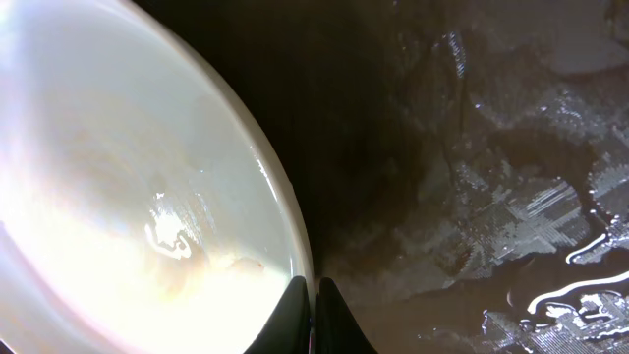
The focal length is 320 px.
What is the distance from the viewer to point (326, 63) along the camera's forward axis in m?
0.087

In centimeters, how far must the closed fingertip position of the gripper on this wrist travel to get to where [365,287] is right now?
2.4

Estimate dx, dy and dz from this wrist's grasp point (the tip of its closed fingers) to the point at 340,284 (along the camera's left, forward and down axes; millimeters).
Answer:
(-10, 17, 3)

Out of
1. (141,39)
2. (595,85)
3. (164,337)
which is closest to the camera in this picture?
(595,85)

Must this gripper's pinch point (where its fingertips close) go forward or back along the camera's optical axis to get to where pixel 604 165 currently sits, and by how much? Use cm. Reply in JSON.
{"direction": "back", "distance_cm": 2.0}

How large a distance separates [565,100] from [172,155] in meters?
0.111

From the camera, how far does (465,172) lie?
0.086 metres

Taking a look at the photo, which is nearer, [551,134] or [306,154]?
[551,134]

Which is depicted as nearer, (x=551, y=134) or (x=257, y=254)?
(x=551, y=134)

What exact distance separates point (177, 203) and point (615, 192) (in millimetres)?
128

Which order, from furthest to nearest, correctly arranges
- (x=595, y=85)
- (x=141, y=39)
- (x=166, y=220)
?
(x=166, y=220) > (x=141, y=39) > (x=595, y=85)

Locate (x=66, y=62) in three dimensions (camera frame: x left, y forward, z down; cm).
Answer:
(8.3, 10.7, -3.9)

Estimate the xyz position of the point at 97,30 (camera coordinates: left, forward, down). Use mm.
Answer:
(66, 98, -45)

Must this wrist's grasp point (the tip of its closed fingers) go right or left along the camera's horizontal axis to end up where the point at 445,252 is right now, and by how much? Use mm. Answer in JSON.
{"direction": "right", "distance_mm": 40}

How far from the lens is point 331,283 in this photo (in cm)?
8.6

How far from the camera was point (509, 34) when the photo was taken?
0.072 meters

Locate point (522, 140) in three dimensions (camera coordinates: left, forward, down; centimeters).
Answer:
(-5.2, 7.9, -0.9)

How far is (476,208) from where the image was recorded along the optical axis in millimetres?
88

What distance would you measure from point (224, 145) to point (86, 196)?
0.252 feet

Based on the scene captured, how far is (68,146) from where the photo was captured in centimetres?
12.4

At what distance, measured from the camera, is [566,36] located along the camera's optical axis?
0.227 ft

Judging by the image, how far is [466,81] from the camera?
0.256 feet

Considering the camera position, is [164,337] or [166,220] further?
[164,337]

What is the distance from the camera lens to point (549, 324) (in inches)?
3.64

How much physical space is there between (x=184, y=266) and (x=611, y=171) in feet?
0.451

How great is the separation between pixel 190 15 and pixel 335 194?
0.070 m

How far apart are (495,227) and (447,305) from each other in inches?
1.23
